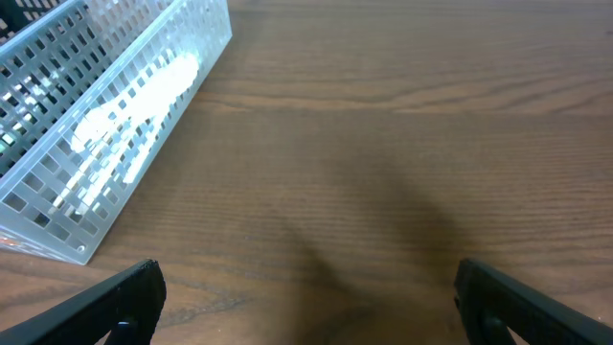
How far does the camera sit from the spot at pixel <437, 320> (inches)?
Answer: 7
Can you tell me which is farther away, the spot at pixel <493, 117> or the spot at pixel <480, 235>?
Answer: spot at pixel <493, 117>
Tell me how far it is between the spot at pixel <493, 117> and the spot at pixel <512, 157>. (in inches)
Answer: 2
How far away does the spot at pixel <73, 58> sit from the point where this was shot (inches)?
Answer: 12
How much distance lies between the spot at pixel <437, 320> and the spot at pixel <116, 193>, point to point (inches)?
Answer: 10
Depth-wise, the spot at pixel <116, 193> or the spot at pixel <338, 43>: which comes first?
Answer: spot at pixel <116, 193>
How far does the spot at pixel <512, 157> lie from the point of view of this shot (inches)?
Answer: 10
